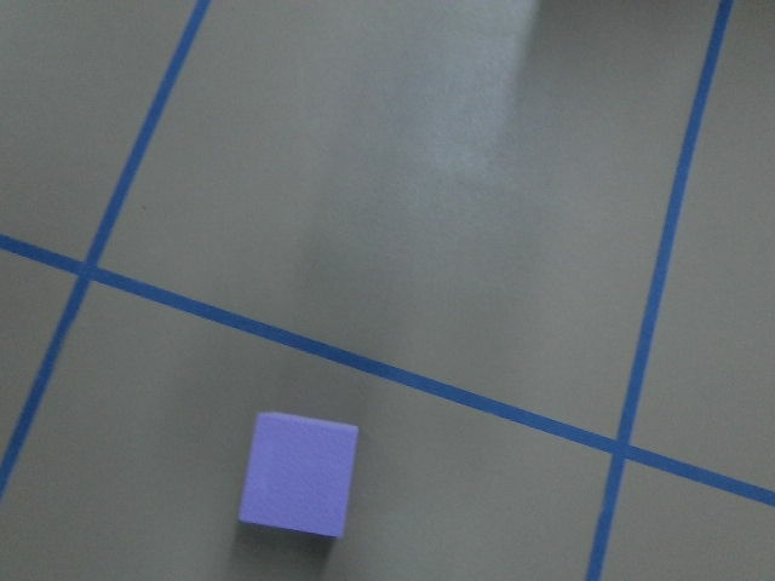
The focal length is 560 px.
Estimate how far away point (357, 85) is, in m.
0.441
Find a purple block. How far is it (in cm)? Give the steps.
Location: (299, 466)
Opposite edges: (290, 528), (308, 419)
Span in the image = √((308 − 290)² + (528 − 419)²) = 110 px
Actual span ≈ 6.2 cm
Distance from the camera = focal length × actual span / span in the image = 560 × 6.2 / 110 = 31.6 cm
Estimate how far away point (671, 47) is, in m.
0.463
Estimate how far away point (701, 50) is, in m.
0.464
